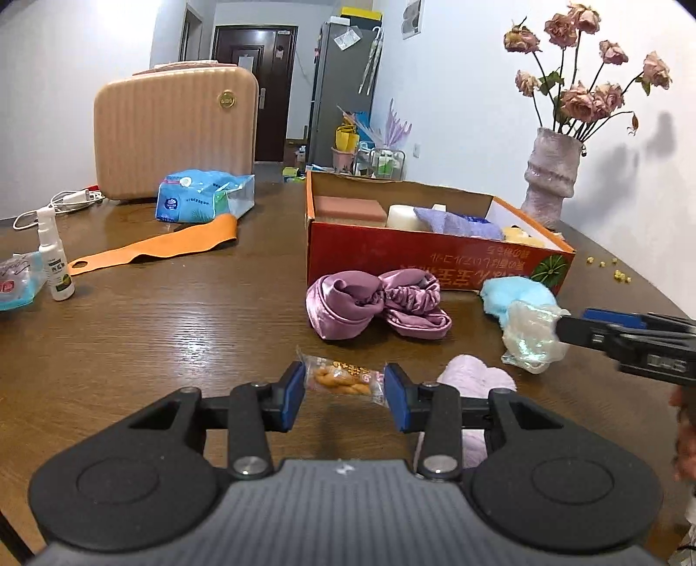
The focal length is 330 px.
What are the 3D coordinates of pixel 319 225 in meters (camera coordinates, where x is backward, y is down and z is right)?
(-0.278, -0.056, -0.024)

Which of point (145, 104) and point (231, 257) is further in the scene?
point (145, 104)

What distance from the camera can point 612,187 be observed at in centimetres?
62.6

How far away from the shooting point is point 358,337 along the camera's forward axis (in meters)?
0.265

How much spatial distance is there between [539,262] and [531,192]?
1.535 feet

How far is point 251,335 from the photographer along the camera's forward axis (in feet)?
0.820

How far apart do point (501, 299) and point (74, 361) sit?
1.278 feet

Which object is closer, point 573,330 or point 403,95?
point 573,330

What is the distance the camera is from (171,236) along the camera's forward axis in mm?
375

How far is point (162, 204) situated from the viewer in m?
0.409

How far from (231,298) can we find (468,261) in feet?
0.772

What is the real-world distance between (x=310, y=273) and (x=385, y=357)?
10.8 centimetres

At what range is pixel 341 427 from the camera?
0.619ft

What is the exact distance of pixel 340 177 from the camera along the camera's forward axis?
47.6 centimetres

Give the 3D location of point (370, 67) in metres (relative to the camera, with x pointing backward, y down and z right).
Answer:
(-2.532, -2.088, 0.223)

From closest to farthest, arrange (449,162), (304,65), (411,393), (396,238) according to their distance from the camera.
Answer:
1. (411,393)
2. (396,238)
3. (449,162)
4. (304,65)

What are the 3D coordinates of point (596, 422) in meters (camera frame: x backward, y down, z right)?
(-0.197, 0.111, 0.209)

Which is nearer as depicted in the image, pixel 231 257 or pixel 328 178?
pixel 231 257

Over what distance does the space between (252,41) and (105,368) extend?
491.2cm

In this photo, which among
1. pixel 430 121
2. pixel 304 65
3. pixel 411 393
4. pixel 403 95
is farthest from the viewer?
pixel 304 65

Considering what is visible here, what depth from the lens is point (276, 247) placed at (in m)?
0.387

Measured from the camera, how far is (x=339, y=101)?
2686 mm

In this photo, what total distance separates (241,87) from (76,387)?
0.477 m
